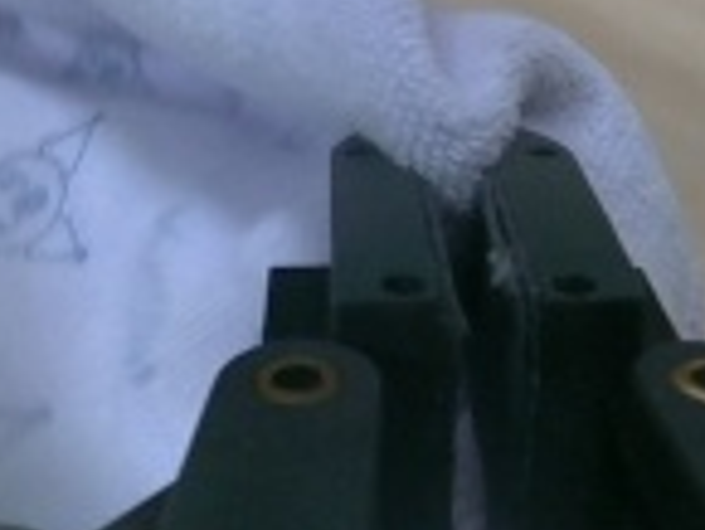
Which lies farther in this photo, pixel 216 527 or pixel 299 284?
pixel 299 284

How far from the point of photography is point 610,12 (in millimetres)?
218

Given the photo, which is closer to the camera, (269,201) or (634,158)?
(634,158)

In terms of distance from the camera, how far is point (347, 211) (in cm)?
9.1

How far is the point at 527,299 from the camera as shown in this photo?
3.16 inches

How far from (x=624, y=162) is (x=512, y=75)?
16 millimetres

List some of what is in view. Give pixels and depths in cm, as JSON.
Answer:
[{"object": "towel", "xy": [51, 123], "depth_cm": 16.8}]

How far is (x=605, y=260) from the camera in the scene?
8.2cm

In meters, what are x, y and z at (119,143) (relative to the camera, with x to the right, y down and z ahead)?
(-0.036, -0.019, 0.162)

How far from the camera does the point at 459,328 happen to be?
78 millimetres

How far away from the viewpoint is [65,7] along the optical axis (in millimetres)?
173

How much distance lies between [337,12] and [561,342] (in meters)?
0.06

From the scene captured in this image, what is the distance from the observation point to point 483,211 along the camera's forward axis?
0.10 meters

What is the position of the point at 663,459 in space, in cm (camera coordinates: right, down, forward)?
(1.9, 1.2, 6.7)

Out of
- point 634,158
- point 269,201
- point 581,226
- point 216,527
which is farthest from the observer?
point 269,201

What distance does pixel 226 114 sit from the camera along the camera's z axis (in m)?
0.16

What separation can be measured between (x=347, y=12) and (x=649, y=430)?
0.226 feet

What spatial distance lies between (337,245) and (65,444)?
69mm
